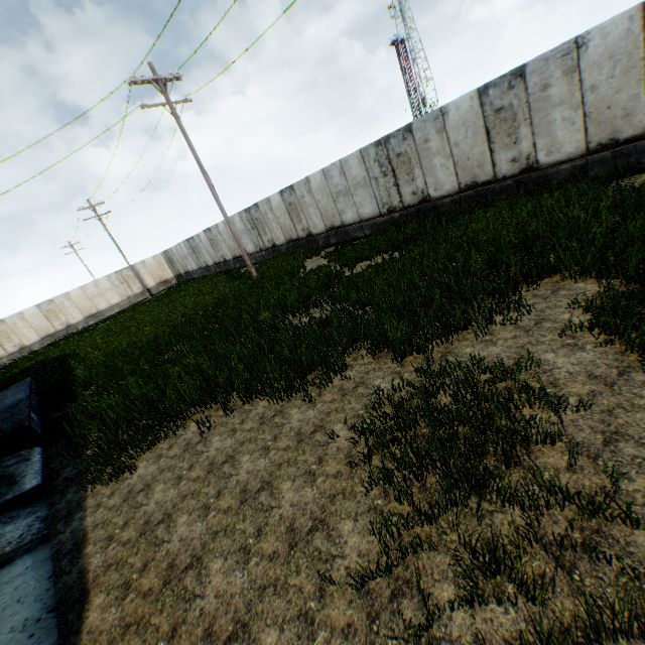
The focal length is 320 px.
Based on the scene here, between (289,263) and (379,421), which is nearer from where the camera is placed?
(379,421)

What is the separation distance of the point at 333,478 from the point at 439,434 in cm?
129

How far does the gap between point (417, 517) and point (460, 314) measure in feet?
10.8

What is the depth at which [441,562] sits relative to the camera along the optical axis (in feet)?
8.28

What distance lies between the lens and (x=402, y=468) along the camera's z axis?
3.20m

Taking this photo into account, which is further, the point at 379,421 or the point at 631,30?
the point at 631,30

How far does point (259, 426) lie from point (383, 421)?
6.83 feet

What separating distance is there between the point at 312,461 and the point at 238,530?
109cm

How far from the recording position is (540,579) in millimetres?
2207

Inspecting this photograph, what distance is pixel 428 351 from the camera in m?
4.83

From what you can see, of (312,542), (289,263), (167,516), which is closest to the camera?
(312,542)

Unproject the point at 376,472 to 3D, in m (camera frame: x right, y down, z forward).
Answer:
(0.59, 1.63, 3.51)

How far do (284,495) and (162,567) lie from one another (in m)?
1.47

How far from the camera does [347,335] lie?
6.28 metres

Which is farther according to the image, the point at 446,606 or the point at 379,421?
the point at 379,421

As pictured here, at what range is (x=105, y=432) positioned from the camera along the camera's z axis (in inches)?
251

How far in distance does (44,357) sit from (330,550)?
81.5ft

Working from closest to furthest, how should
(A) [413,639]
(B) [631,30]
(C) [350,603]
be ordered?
(A) [413,639] → (C) [350,603] → (B) [631,30]

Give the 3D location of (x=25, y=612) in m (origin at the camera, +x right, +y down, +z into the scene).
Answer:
(-3.29, 3.21, 3.58)

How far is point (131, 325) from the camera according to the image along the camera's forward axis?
18.6m

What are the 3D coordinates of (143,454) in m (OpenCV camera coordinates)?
(-3.22, 2.37, 5.81)

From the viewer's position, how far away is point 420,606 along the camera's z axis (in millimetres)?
2336

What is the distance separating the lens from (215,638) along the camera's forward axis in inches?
105
